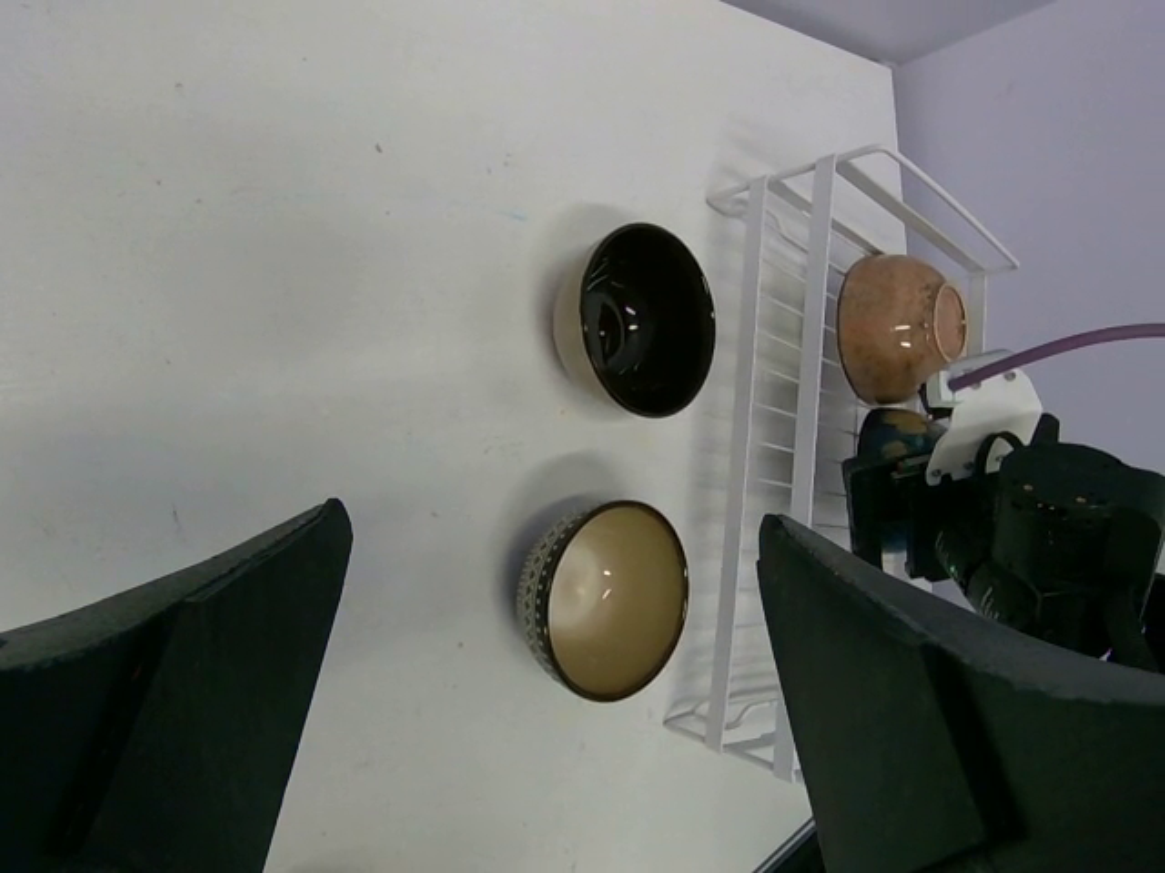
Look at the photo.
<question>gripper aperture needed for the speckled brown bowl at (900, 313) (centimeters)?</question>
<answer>Approx. 10.9 centimeters.</answer>
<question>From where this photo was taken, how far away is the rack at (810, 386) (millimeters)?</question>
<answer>Approx. 450 millimeters.</answer>
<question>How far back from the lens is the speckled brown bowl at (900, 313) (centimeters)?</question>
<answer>Approx. 55.4 centimeters.</answer>
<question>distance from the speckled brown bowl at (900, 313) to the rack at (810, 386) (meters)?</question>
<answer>Approx. 0.161 meters.</answer>
